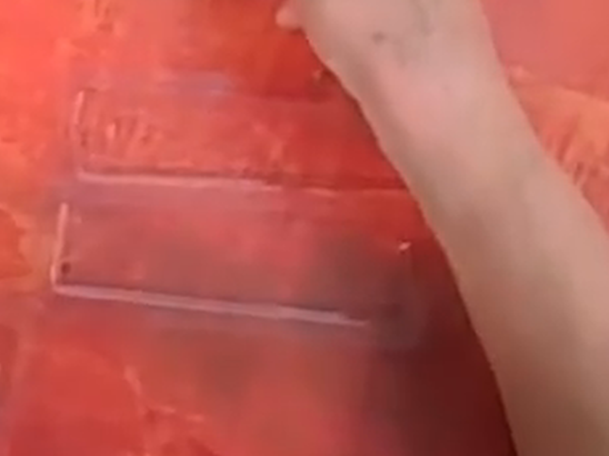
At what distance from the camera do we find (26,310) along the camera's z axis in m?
0.424

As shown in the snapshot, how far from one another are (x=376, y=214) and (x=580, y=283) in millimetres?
93

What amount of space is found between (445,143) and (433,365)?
0.352 ft

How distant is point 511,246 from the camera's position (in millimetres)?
380

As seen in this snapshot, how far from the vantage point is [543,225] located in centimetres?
37.9

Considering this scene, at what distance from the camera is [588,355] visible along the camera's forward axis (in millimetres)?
379

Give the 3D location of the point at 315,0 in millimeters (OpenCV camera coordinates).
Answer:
(3, -69, 380)

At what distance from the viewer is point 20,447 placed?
0.421 m

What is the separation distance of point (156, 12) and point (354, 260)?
0.113 m

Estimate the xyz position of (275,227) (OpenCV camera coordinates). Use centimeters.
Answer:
(-1.0, 0.0, 44.5)

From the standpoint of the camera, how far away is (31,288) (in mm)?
424

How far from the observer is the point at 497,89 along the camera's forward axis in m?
0.378

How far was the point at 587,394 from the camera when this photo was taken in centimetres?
38.3

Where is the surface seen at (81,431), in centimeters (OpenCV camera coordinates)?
(-7.7, 7.0, 42.7)

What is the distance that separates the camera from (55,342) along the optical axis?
0.426 m

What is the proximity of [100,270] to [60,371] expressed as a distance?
0.037 metres

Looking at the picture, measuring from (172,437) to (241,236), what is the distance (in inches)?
2.92

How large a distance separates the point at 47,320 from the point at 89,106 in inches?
2.97
